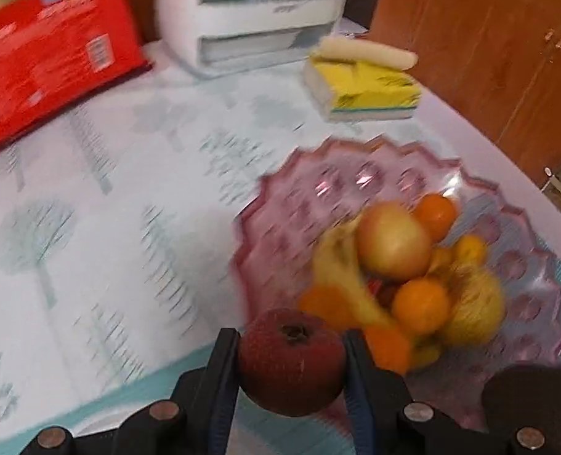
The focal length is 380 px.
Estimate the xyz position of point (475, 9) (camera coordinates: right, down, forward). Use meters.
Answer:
(0.949, -1.086, 1.453)

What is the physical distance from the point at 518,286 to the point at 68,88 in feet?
1.753

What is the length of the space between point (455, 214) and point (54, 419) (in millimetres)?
362

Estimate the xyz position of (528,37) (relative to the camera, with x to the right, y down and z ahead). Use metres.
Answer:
(1.119, -0.881, 1.288)

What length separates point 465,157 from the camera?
1.530ft

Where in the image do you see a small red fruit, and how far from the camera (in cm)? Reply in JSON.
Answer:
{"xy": [292, 362], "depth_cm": 9.8}

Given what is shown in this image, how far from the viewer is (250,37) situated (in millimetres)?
475

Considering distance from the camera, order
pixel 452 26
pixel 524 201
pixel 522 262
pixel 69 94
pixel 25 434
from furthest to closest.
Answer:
pixel 452 26 > pixel 524 201 > pixel 69 94 > pixel 522 262 > pixel 25 434

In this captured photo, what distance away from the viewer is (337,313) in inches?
9.11

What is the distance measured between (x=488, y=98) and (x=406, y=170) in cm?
168.4

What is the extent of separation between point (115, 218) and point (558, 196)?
155.0cm

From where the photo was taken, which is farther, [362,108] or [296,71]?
[296,71]

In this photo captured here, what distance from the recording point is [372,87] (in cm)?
44.3

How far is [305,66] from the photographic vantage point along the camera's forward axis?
488 mm

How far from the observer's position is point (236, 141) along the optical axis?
41.6cm

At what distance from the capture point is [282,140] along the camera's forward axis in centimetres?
42.7

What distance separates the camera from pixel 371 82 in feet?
1.462

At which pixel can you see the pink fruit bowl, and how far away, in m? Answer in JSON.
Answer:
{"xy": [306, 185], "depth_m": 0.311}

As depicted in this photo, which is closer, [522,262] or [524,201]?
[522,262]
